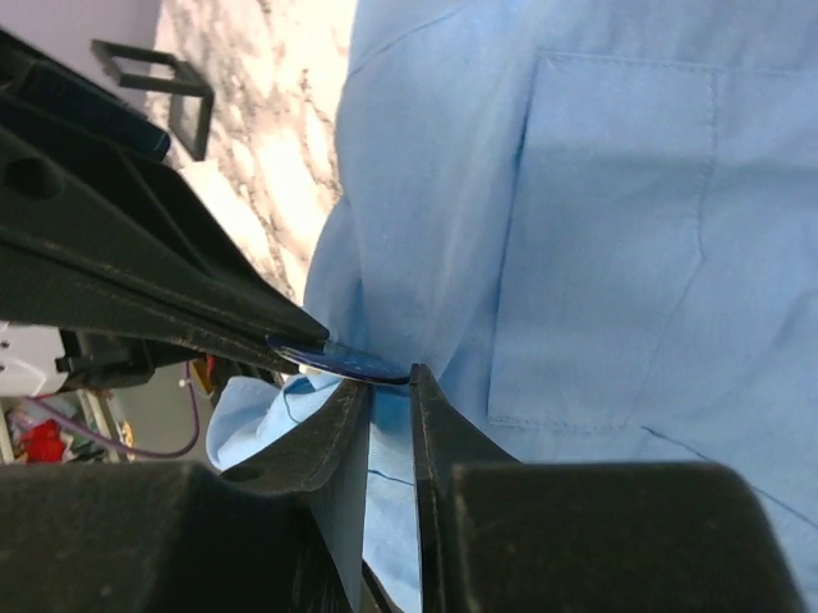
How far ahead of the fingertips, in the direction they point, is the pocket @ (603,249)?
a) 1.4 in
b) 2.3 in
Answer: b
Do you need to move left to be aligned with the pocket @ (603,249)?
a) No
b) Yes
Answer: a
